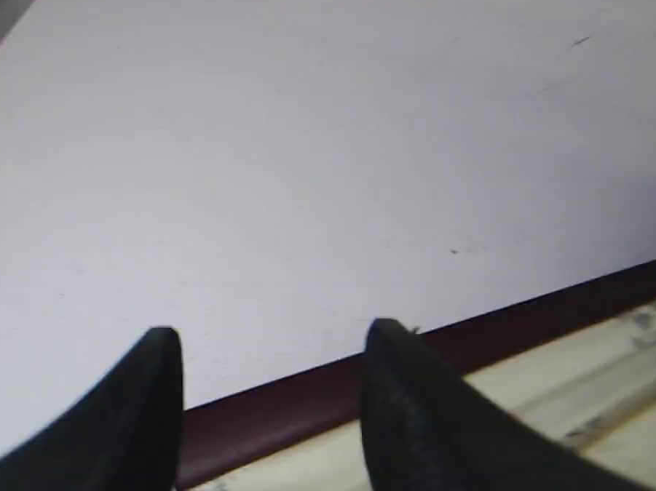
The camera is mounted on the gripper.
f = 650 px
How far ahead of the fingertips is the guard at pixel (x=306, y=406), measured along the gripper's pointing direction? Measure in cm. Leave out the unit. 11.4
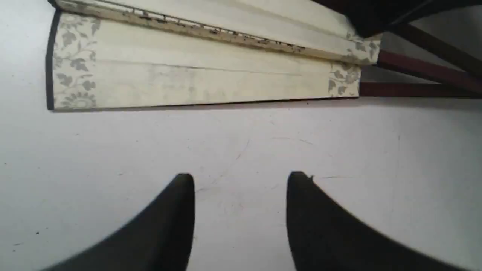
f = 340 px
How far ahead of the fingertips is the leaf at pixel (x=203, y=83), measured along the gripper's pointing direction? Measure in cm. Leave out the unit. 11.0
